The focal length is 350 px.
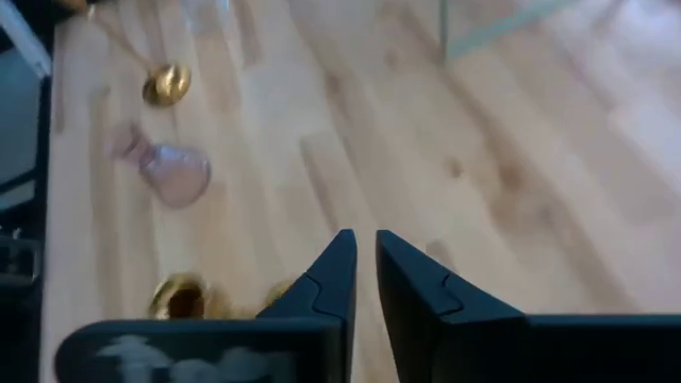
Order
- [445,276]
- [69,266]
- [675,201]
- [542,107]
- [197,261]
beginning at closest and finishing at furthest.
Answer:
[445,276], [675,201], [542,107], [197,261], [69,266]

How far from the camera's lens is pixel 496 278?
27.2 centimetres

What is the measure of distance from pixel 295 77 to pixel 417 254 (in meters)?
0.35

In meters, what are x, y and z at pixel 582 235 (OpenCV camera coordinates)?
(0.191, 0.036, 0.269)

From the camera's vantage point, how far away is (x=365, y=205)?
1.053ft

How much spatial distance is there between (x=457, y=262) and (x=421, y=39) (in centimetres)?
24.2

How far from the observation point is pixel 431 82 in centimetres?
35.4

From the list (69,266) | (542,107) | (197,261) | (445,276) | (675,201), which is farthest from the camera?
(69,266)

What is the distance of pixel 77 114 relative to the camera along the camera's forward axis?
18.48 inches

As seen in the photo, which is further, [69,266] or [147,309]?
[69,266]

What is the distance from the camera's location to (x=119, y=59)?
0.49 meters

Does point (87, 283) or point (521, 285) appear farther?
point (87, 283)

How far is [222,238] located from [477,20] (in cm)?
35.1

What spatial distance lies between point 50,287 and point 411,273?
450 millimetres

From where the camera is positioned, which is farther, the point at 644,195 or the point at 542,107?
the point at 542,107

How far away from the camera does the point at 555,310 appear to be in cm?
25.4

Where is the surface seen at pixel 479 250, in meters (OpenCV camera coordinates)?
(0.115, 0.050, 0.283)

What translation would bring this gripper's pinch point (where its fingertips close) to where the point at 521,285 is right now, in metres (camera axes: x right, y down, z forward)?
(0.131, 0.056, 0.157)

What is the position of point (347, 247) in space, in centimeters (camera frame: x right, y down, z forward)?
(0.2, 1.5, 9.2)

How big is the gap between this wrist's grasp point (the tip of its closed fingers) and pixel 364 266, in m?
0.20

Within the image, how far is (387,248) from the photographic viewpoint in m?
0.09

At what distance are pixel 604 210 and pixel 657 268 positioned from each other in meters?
0.05

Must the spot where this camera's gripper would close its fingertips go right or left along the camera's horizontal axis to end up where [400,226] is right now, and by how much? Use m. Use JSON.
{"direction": "right", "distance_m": 0.044}

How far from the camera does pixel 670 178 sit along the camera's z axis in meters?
0.27

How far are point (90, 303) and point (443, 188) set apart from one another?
0.37 m

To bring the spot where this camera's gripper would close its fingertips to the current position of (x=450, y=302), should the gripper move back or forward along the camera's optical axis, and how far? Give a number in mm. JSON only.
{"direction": "back", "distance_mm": 45}

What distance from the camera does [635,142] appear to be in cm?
28.5
